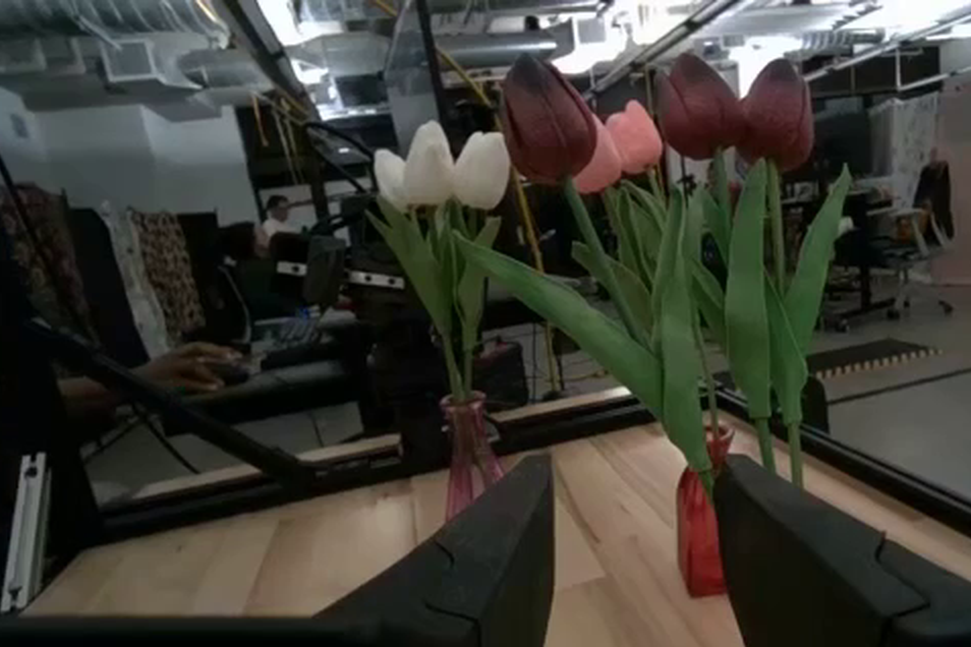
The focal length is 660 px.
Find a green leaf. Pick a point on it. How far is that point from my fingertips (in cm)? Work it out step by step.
Where the fingertips would meet: at (642, 481), depth ≈ 10.9 cm
Green leaf: at (746, 298), depth ≈ 25.4 cm
Forward = object depth - fingertip depth = 25.4 - 10.9 = 14.5 cm
Right of the fingertips ≈ 5.4 cm
Down from the fingertips ≈ -4.6 cm
Total distance = √(forward² + right² + down²) = √(14.5² + 5.4² + (-4.6)²) = 16.1 cm
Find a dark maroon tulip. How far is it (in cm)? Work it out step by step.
Pixel: (546, 119)
Opposite edges: (507, 73), (576, 171)
Span in pixels = √((576 - 507)² + (171 - 73)²) = 120 px
Real span ≈ 4.2 cm
Depth = focal length × real span / span in pixels = 660 × 4.2 / 120 = 23.1 cm
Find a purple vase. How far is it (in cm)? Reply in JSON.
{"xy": [471, 454], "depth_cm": 41.8}
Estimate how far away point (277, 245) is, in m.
0.571
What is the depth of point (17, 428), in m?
0.626
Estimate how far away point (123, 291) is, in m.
4.676
